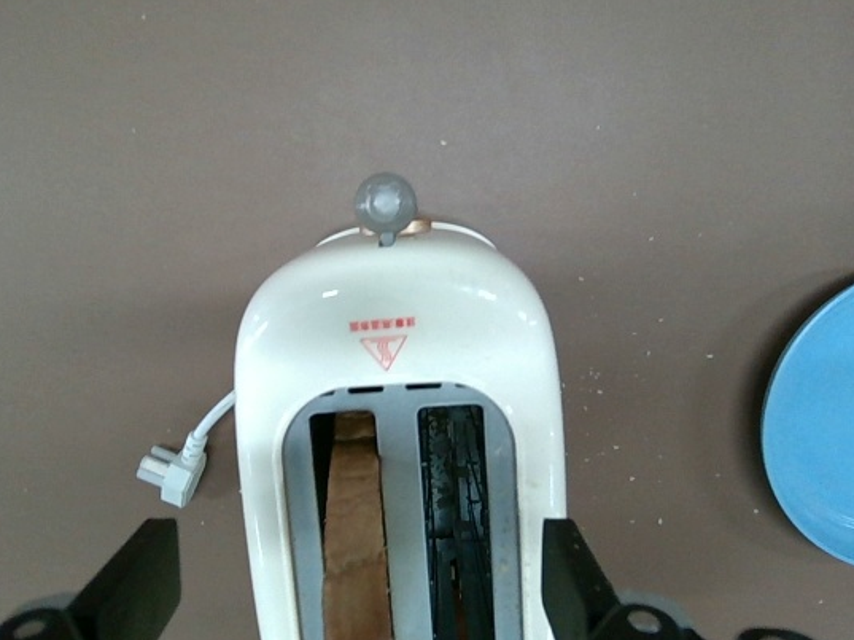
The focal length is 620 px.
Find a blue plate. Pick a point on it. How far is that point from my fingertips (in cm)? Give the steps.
Where the fingertips would meet: pixel (362, 531), depth ≈ 16.4 cm
Blue plate: pixel (835, 395), depth ≈ 38.7 cm
Ahead = object depth - fingertip depth = 38.7 - 16.4 = 22.3 cm
Right of the fingertips ≈ 28.6 cm
Down from the fingertips ≈ 0.0 cm
Total distance = √(ahead² + right² + down²) = √(22.3² + 28.6² + 0.0²) = 36.3 cm
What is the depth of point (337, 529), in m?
0.200
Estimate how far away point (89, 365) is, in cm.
40.1
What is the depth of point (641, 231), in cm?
38.0
